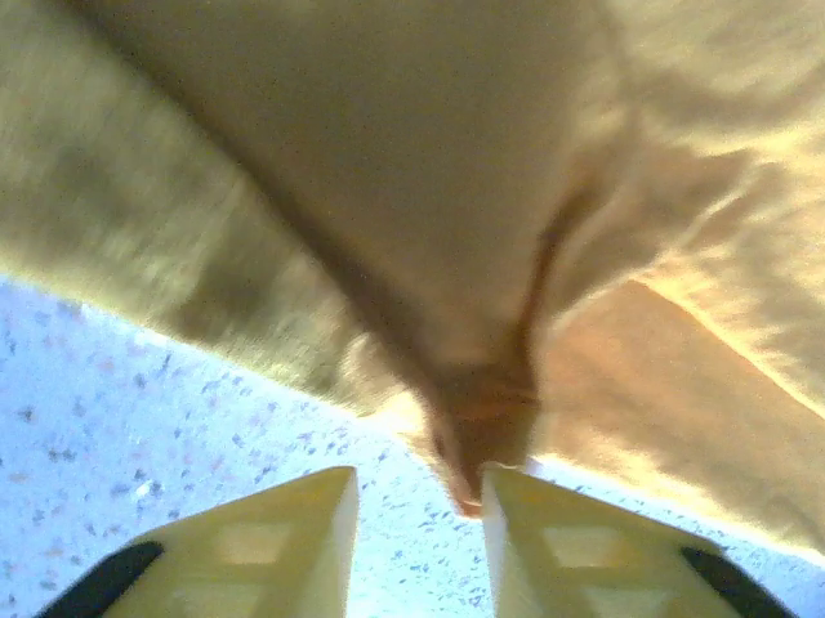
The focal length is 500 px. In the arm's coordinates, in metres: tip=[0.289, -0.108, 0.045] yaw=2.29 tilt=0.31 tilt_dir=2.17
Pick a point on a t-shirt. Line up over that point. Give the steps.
T-shirt: pixel (484, 412)
Going straight down, the gripper lands at: (403, 450)
Offset right in the image ~ 0.018 m
Offset up in the image ~ 0.004 m
Image right, in the arm's axes = (cos(yaw), sin(yaw)) = (cos(2.29), sin(2.29)) = (-0.659, 0.752)
Image up, in the arm's axes = (-sin(yaw), cos(yaw)) = (-0.752, -0.659)
Move = offset right * image right + offset up * image up = 0.018 * (-0.659, 0.752) + 0.004 * (-0.752, -0.659) = (-0.015, 0.011) m
Target = tip + move = (0.289, -0.108) + (-0.015, 0.011) = (0.274, -0.097) m
Distance to move = sqrt((-0.015)**2 + 0.011**2) = 0.019 m
Lined up to begin with (within 0.02 m)? 0.019 < 0.02, so yes
